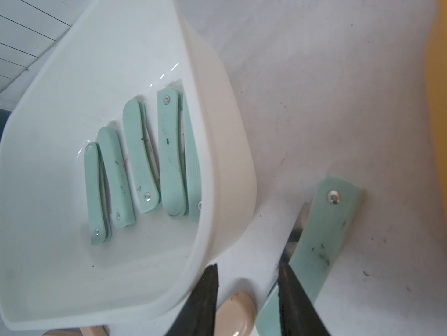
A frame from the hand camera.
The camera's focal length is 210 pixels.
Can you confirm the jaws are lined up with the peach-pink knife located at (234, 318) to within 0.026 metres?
No

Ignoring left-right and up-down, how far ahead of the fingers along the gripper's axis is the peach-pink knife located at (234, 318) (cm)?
0.6 centimetres

